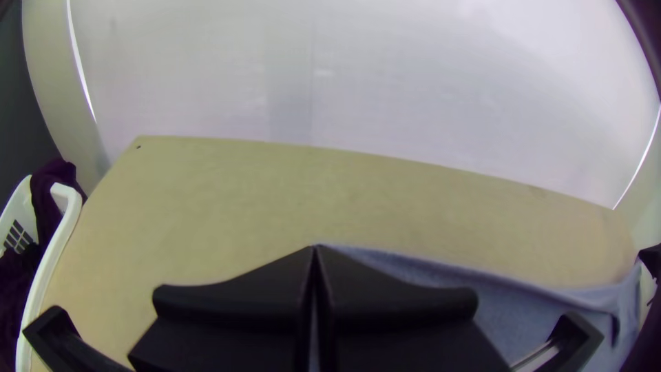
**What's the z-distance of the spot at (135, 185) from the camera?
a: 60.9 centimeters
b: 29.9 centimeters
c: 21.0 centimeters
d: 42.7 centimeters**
c: 21.0 centimeters

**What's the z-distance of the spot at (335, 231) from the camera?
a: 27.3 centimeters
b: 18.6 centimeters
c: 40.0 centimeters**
b: 18.6 centimeters

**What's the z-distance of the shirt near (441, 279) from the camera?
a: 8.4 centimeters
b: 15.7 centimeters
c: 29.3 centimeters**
b: 15.7 centimeters

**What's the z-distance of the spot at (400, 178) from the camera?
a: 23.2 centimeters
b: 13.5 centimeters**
a: 23.2 centimeters

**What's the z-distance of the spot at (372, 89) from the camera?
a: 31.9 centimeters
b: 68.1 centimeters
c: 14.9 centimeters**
a: 31.9 centimeters

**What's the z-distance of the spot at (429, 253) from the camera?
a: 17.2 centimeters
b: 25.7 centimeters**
a: 17.2 centimeters

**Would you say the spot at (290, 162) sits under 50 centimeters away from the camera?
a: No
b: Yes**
b: Yes

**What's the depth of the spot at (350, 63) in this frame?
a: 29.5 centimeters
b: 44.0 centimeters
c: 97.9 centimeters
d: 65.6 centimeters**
a: 29.5 centimeters

